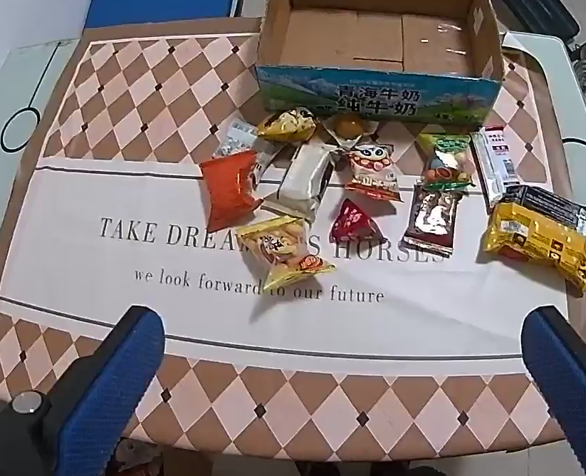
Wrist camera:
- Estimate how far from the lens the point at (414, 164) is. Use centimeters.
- 59.4 cm
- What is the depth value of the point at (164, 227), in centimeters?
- 59.8 cm
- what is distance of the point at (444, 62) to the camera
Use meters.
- 0.645 m
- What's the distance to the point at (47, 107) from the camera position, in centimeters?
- 70.4 cm
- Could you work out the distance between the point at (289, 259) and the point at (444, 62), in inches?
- 16.4 in
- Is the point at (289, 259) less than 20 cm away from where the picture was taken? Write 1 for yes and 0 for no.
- 0
